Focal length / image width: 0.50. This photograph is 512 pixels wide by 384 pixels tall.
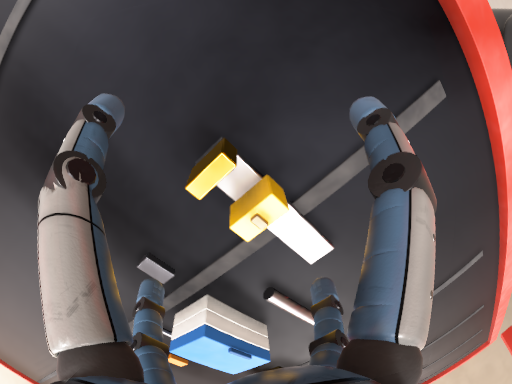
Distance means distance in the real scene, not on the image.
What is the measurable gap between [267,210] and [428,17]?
0.906ft

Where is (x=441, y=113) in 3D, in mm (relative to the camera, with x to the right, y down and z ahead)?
(226, -96, 242)

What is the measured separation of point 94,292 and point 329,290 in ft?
0.49

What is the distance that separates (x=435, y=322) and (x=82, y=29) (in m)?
0.94

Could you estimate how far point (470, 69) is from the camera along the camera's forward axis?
210mm

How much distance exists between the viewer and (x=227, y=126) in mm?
241

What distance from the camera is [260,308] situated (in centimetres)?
39.1

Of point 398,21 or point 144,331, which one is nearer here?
point 144,331

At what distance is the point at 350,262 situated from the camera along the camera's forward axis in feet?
1.15

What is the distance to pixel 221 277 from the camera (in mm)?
346

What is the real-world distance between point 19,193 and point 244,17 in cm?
37.5

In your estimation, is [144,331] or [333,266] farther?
[333,266]

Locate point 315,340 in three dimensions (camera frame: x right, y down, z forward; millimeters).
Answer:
(33, 83, 122)

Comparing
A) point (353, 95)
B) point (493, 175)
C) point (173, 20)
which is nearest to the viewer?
point (173, 20)

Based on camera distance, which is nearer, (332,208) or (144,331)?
(144,331)

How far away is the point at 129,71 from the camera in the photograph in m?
0.20

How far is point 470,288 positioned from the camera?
1.534 ft

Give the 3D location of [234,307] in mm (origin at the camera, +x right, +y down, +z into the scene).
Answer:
(-35, 189, 385)

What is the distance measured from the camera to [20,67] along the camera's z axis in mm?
177

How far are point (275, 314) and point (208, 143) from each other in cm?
31.3

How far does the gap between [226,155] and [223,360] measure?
331 mm

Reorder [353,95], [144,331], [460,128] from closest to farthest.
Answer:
[144,331] < [353,95] < [460,128]

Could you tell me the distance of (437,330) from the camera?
571 mm
